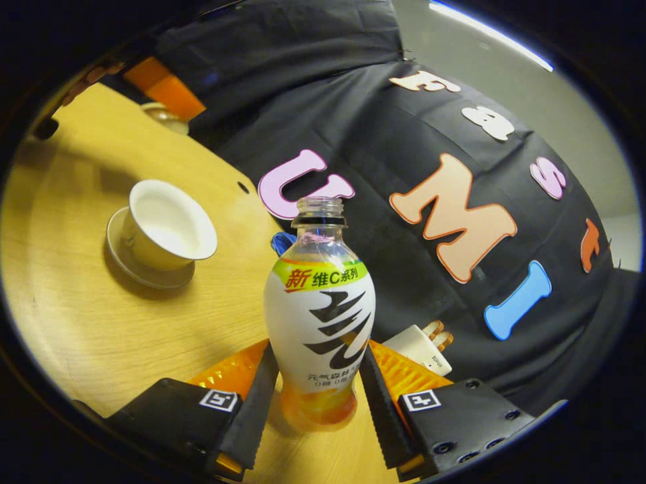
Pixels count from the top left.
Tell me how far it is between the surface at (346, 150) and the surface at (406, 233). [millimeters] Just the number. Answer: 406
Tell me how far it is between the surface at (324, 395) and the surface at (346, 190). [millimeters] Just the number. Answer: 659
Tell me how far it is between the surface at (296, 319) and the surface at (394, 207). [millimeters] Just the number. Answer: 589
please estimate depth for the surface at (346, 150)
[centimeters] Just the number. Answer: 71.3
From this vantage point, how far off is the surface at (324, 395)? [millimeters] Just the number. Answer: 95
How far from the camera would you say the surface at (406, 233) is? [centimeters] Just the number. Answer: 58.1
